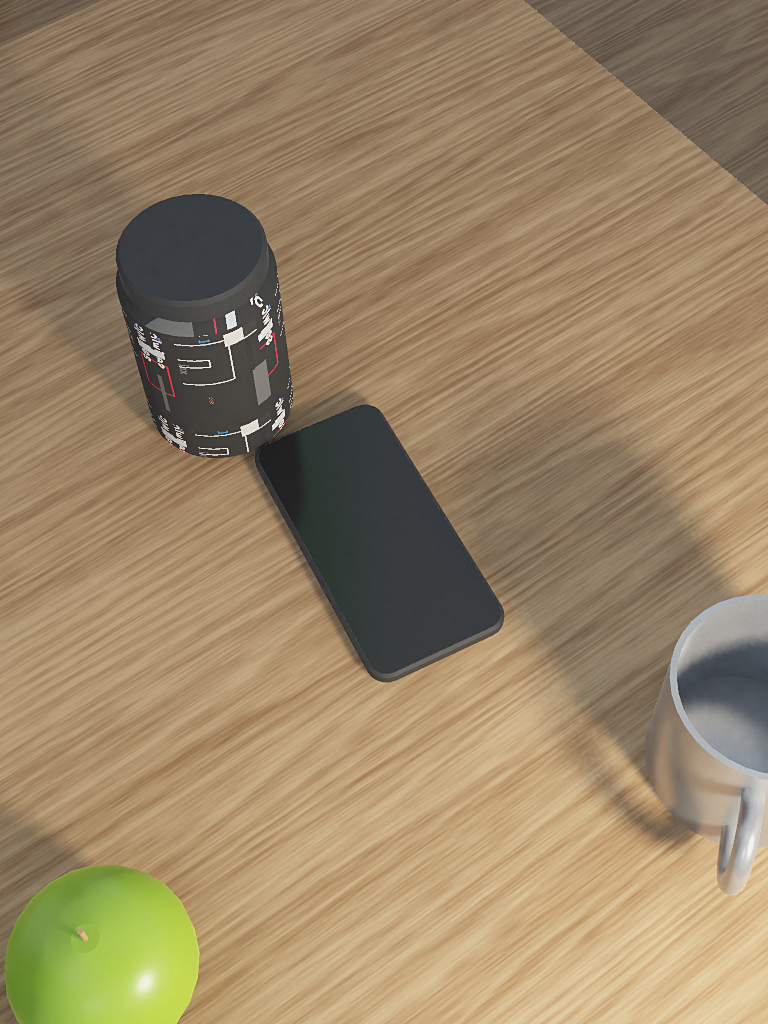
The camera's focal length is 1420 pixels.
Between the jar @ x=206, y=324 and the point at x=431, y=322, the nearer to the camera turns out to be the jar @ x=206, y=324.
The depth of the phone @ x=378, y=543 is 73.3cm.
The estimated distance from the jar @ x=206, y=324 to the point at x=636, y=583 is 25.4cm.
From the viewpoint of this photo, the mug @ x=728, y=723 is 68.0cm away.
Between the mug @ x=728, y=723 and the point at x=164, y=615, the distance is 28.5cm.
